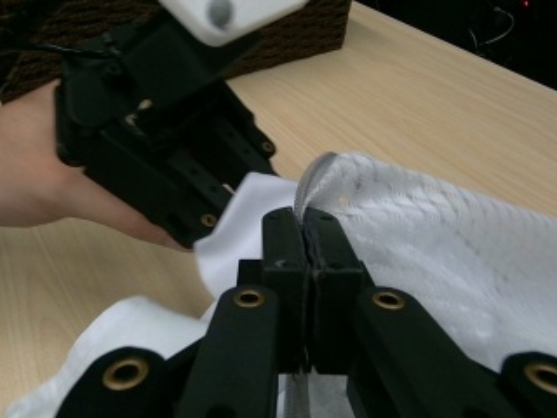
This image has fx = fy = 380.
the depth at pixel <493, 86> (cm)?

42.9

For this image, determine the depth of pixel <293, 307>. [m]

0.077

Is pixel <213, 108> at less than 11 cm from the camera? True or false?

false

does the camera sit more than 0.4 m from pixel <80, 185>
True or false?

false

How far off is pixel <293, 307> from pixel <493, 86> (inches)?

17.7

